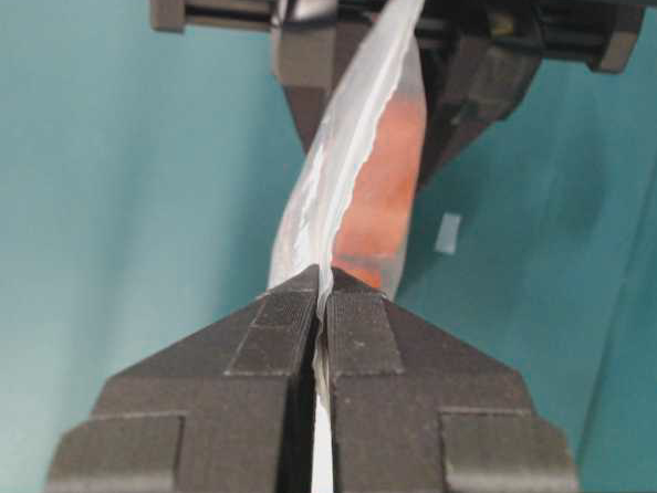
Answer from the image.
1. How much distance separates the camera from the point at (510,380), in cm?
8.7
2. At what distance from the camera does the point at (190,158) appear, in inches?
13.2
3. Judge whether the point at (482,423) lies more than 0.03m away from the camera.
Yes.
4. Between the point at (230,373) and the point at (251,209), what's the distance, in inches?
9.8
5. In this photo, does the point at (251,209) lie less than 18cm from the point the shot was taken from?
No.
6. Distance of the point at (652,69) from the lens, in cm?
32.7
